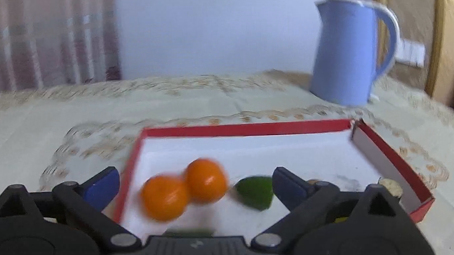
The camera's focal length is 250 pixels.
the oranges_width: 44mm
d(the tray at (394, 158), the oranges at (183, 192)): 265mm
the tray range from camera: 234mm
viewer distance to the oranges: 205mm
